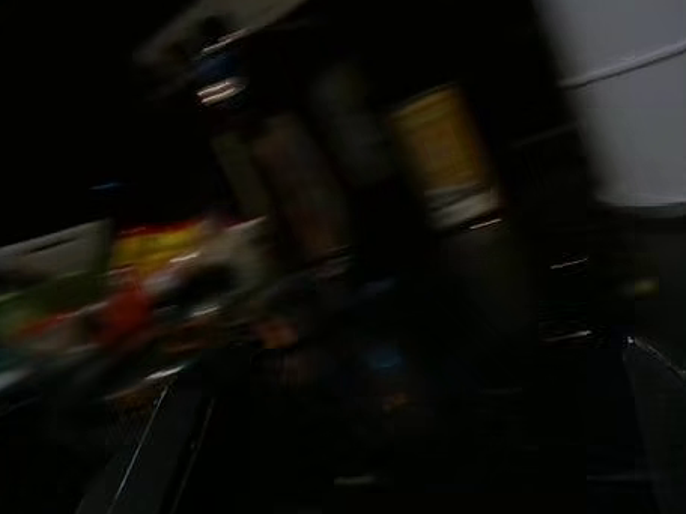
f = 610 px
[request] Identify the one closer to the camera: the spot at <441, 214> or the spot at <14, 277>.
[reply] The spot at <441, 214>.
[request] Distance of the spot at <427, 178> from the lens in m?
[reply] 0.62 m.
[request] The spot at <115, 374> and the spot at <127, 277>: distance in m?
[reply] 0.21 m.
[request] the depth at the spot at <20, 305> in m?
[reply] 0.88 m.
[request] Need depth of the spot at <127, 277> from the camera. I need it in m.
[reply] 0.80 m.
